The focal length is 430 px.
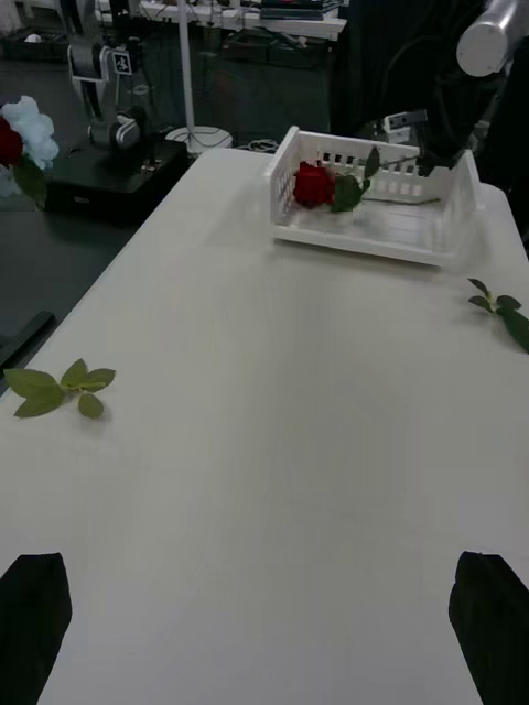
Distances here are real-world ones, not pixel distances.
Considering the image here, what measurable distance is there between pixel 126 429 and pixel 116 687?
251 millimetres

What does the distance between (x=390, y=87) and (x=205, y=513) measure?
79.13 inches

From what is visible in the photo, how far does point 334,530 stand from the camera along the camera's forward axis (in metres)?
0.440

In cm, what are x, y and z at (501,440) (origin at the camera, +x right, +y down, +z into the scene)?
(29.1, 10.6, 52.1)

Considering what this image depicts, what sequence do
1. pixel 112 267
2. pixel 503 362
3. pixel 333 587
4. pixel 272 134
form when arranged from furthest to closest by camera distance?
pixel 272 134 > pixel 112 267 > pixel 503 362 > pixel 333 587

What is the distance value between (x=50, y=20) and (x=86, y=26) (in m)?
3.989

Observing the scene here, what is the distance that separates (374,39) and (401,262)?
143.9 cm

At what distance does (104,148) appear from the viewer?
223.9 centimetres

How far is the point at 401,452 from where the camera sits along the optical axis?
1.658 feet

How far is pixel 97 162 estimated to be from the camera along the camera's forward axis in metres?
2.258

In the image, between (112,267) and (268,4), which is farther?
(268,4)

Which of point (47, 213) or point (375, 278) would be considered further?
point (47, 213)

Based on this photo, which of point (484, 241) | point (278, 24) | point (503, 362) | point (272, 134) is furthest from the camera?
point (272, 134)

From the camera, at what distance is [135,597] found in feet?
1.287

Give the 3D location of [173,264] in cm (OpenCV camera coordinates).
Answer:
(-15.2, -15.1, 74.3)

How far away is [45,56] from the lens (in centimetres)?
418.4

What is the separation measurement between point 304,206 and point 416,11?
1.463 m

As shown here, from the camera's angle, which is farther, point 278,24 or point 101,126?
point 278,24

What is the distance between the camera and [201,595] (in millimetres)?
395

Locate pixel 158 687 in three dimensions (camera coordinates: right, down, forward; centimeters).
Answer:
(-8.5, 27.4, 34.8)

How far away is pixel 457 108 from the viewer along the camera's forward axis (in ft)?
2.141

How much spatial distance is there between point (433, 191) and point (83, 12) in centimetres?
184.0

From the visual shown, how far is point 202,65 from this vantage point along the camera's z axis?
4.154m
